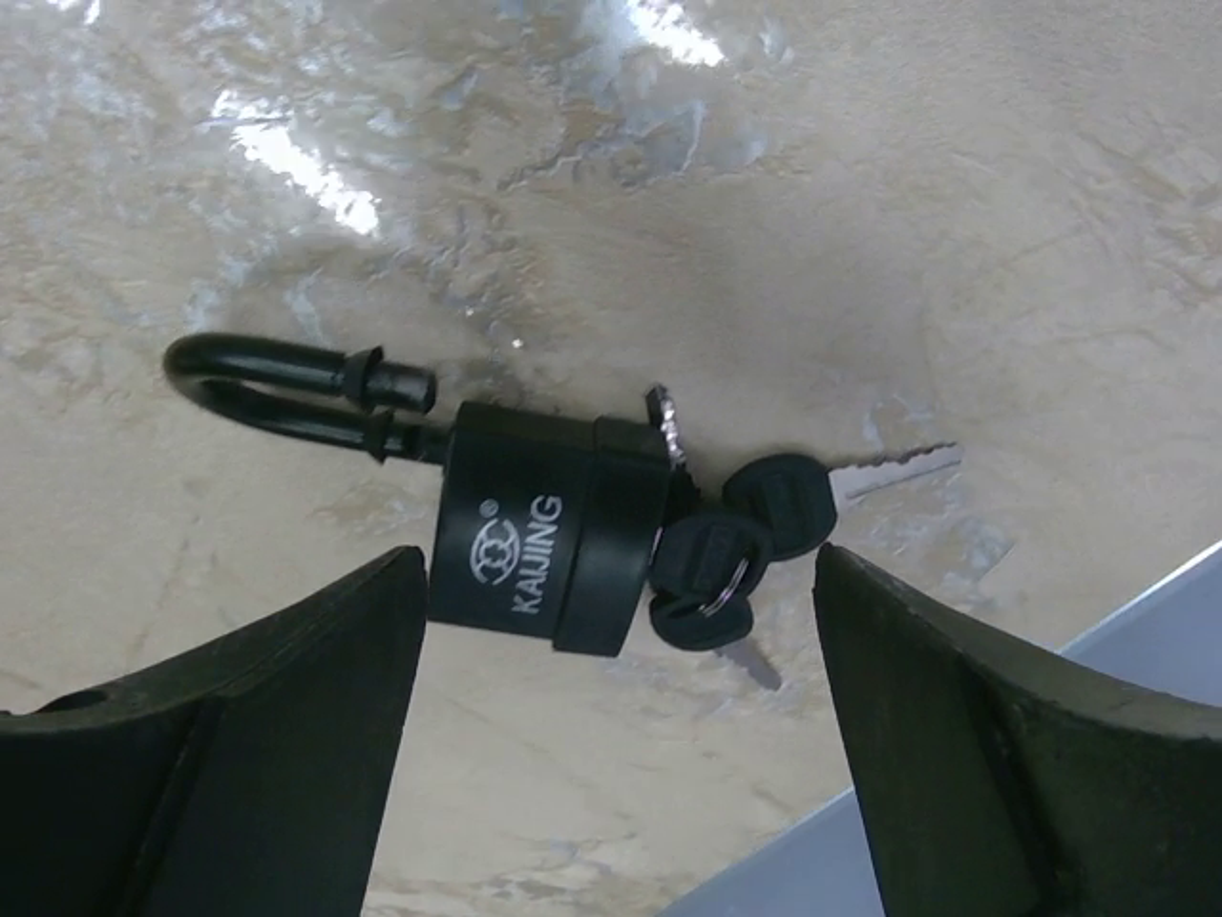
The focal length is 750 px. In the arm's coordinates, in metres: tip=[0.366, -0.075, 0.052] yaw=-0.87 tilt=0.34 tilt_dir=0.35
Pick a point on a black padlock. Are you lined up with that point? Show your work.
Black padlock: pixel (554, 501)
Where the gripper would land: (612, 522)
Offset right in the picture ≈ -0.012 m
Offset up in the picture ≈ 0.005 m
Picture right, in the arm's axes = (cos(yaw), sin(yaw)) = (cos(-0.87), sin(-0.87)) = (0.645, -0.764)
Picture up, in the arm's axes = (-sin(yaw), cos(yaw)) = (0.764, 0.645)
Move = offset right × picture right + offset up × picture up = -0.012 × (0.645, -0.764) + 0.005 × (0.764, 0.645) = (-0.004, 0.012) m
Target = tip + move = (0.366, -0.075) + (-0.004, 0.012) = (0.362, -0.063) m
Distance to move = √((-0.004)² + 0.012²) = 0.013 m
Lined up (within 0.02 m)? 0.013 < 0.02, so yes
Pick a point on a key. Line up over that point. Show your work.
Key: pixel (791, 491)
Where the gripper would land: (612, 522)
Offset right in the picture ≈ 0.045 m
Offset up in the picture ≈ -0.007 m, after correcting for the viewing angle (in raw pixels, the point is above the landing spot)
Picture right, in the arm's axes = (cos(yaw), sin(yaw)) = (cos(-0.87), sin(-0.87)) = (0.645, -0.764)
Picture up, in the arm's axes = (-sin(yaw), cos(yaw)) = (0.764, 0.645)
Move = offset right × picture right + offset up × picture up = 0.045 × (0.645, -0.764) + (-0.007) × (0.764, 0.645) = (0.024, -0.039) m
Target = tip + move = (0.366, -0.075) + (0.024, -0.039) = (0.390, -0.114) m
Distance to move = √(0.024² + (-0.039)²) = 0.046 m
Lined up already (within 0.02 m)? 0.046 ≥ 0.02, so no
